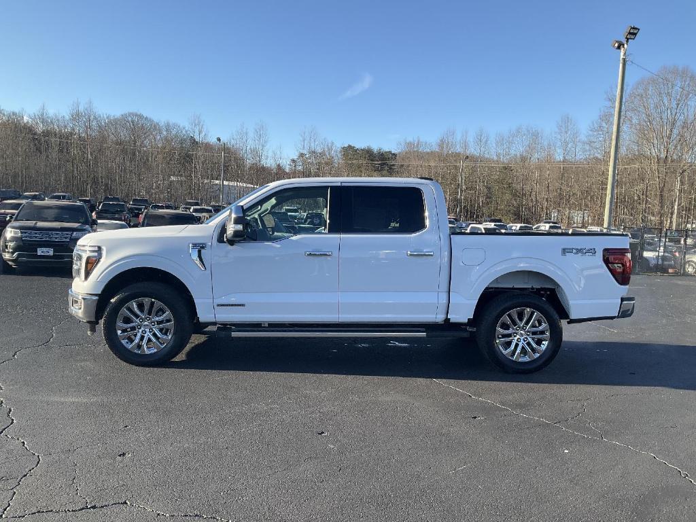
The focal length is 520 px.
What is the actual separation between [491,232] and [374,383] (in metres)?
2.19

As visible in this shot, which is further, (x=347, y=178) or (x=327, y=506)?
(x=347, y=178)

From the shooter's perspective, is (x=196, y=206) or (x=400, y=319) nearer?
(x=400, y=319)

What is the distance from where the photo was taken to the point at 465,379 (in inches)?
225

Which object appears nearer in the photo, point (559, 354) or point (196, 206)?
point (559, 354)

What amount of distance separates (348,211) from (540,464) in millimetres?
3171

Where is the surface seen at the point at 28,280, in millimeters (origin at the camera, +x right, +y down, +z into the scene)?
(-6974, 422, 11336)

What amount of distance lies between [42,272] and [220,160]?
45797 millimetres

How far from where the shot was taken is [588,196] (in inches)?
2148

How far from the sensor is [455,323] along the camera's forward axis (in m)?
5.91

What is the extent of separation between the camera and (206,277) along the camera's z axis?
5625 mm

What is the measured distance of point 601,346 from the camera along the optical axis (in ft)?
24.3

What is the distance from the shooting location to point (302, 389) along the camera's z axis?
17.0 feet

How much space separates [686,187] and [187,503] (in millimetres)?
57112

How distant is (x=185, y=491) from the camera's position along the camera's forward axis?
3248 mm

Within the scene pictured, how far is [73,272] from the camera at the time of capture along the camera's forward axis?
19.2 feet

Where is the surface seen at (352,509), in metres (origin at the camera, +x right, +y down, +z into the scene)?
(0.03, 1.48, 3.10)

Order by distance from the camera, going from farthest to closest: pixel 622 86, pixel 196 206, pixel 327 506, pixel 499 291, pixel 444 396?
pixel 196 206 > pixel 622 86 > pixel 499 291 > pixel 444 396 > pixel 327 506

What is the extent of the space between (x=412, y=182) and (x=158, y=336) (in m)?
3.30

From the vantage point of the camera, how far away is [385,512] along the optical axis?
306 cm

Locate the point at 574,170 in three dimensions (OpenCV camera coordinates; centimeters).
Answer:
(2417, -968, 5544)

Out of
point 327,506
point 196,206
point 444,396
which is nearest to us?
point 327,506

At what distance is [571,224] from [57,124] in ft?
197
